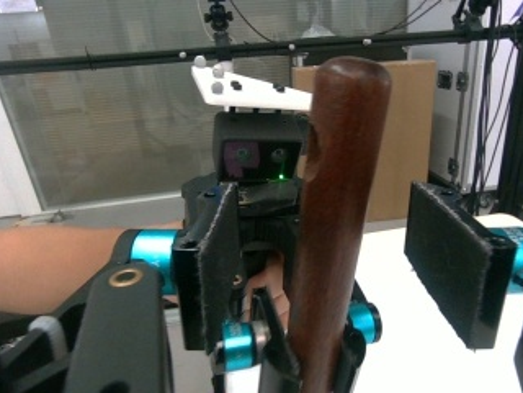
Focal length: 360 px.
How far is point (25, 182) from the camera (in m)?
2.396
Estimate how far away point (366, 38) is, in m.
1.162
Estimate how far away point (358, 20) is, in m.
2.533
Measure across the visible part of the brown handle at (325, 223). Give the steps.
Physical span ~ 1.6 cm
Edges: (301, 220), (361, 229)
Apparent span = sqrt((361 - 301)**2 + (229 - 220)**2) = 61 px
